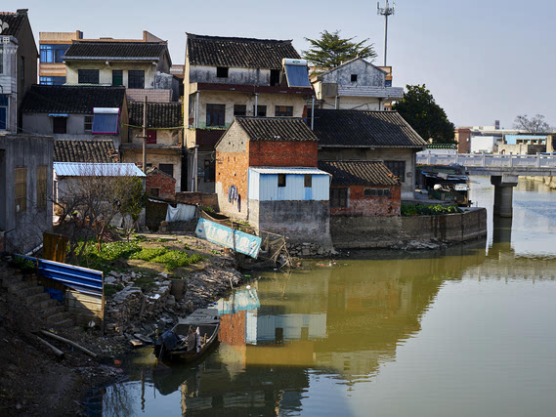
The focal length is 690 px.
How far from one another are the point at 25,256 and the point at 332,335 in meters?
8.64

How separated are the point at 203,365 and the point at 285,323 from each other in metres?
4.73

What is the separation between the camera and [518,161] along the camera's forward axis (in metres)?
44.4

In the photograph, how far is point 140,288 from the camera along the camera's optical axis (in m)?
19.1

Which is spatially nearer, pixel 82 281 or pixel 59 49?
pixel 82 281

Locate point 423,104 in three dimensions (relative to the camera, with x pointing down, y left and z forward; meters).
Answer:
(-8.14, -11.44, 54.17)

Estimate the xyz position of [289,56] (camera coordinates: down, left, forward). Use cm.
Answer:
(-875, -67, 3951)

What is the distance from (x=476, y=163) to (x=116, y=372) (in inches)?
1354

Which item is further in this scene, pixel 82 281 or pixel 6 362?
pixel 82 281

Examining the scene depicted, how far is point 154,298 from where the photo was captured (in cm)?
1893

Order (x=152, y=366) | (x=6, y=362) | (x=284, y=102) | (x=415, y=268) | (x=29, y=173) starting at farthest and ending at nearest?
(x=284, y=102), (x=415, y=268), (x=29, y=173), (x=152, y=366), (x=6, y=362)

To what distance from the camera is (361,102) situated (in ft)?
155

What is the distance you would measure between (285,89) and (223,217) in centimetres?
949

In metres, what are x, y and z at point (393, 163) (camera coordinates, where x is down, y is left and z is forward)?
(-2.59, -6.64, 39.67)

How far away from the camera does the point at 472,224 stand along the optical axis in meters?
36.9

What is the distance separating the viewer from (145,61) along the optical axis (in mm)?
43478

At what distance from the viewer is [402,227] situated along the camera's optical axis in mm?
33352

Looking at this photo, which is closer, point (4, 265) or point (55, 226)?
point (4, 265)

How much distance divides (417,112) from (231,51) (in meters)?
20.4

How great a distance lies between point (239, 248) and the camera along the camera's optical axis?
88.8 feet

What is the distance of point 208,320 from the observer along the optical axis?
18.1 m

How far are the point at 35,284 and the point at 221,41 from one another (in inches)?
1027

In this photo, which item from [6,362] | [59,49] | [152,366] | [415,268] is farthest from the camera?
[59,49]
